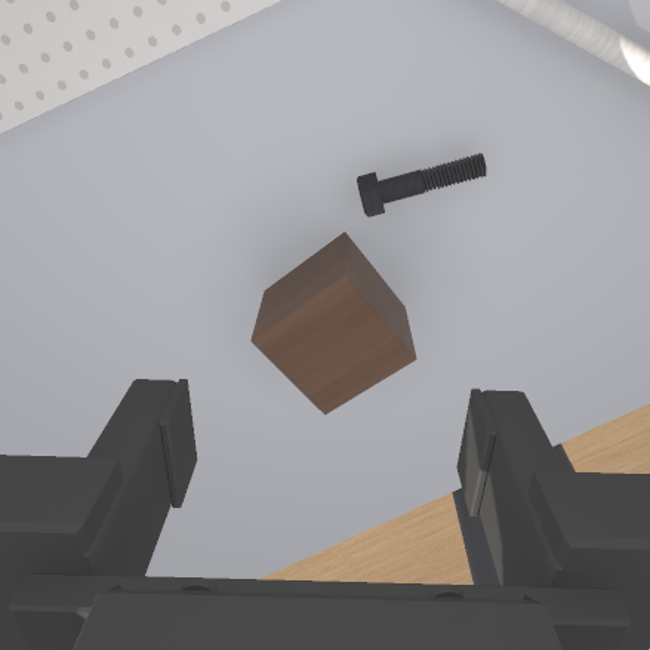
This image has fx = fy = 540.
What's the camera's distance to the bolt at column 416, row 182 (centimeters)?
Estimated at 17.5 cm.
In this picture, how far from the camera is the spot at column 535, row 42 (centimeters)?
Depth: 16.3 cm.
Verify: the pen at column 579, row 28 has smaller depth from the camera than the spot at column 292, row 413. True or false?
true
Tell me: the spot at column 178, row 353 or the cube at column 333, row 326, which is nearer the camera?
The closer one is the cube at column 333, row 326.
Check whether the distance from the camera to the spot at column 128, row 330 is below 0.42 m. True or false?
true
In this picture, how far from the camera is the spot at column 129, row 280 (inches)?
Depth: 8.1 in.
